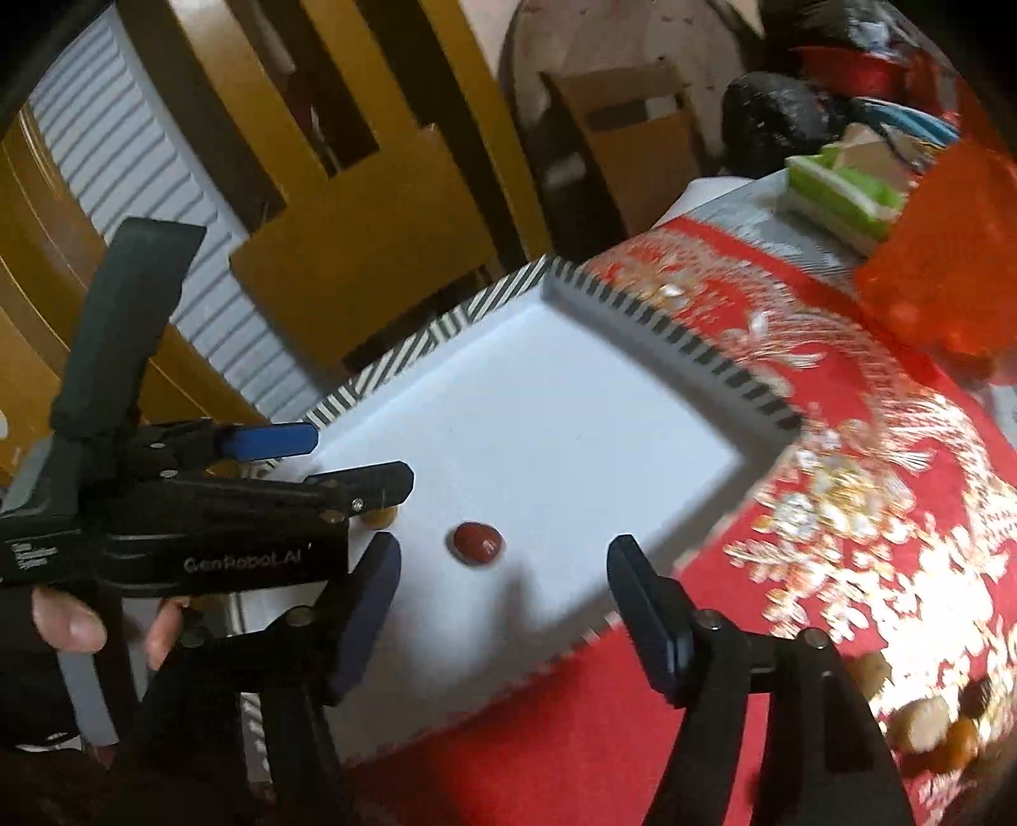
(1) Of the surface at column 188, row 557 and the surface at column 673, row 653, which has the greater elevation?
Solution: the surface at column 188, row 557
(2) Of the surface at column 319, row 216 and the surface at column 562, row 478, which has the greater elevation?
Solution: the surface at column 319, row 216
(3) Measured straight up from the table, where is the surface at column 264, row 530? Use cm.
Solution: 12.4 cm
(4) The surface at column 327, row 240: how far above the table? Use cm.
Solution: 3.8 cm
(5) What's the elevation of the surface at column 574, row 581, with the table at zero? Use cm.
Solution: 0.0 cm
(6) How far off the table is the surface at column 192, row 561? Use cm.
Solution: 13.6 cm
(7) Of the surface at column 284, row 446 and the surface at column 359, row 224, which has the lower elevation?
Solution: the surface at column 359, row 224
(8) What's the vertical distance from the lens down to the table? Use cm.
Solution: 18.8 cm
